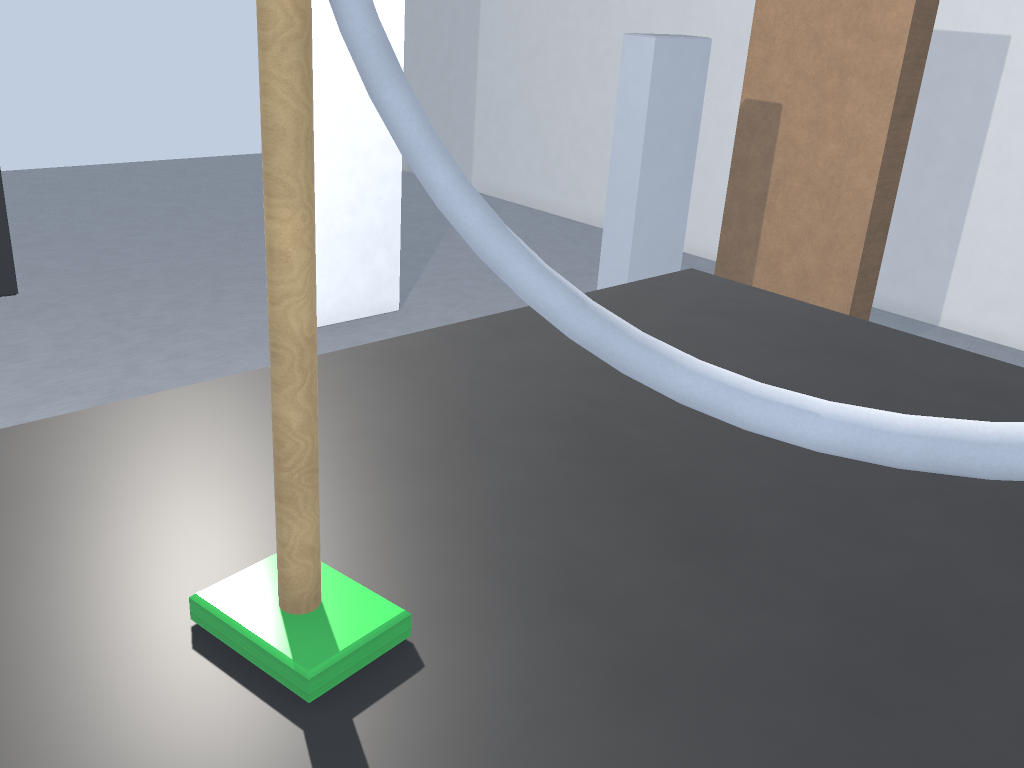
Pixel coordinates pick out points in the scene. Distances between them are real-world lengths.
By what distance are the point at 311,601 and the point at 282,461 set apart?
65 millimetres

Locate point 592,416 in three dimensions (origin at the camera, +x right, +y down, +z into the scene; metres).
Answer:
(0.053, 0.021, 0.623)

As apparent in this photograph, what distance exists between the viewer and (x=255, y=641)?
0.371 m

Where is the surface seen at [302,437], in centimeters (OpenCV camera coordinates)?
(-7.9, 2.0, 35.6)

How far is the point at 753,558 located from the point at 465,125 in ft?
14.219

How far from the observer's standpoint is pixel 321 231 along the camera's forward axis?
8.512 ft

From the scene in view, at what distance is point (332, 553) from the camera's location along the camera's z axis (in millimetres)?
455

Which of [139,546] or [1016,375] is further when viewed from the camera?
[1016,375]

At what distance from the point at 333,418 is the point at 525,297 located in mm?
350

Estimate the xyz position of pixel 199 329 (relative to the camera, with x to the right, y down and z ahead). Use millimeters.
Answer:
(-868, -151, 2622)

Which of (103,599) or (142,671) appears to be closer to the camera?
(142,671)

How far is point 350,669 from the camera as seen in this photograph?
1.221ft

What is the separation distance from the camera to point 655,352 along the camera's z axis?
248 millimetres

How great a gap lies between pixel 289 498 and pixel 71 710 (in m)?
0.110

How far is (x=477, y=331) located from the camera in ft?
2.500

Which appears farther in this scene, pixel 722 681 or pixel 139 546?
pixel 139 546

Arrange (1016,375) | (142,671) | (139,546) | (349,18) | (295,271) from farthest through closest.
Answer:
1. (1016,375)
2. (139,546)
3. (142,671)
4. (295,271)
5. (349,18)

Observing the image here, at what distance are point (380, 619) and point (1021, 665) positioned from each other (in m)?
0.277

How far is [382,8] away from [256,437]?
2.199 metres

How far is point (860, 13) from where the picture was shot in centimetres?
239.5

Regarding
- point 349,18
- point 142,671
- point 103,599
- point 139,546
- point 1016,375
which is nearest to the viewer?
point 349,18

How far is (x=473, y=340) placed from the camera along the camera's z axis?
0.742 metres

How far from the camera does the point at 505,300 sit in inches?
119.90
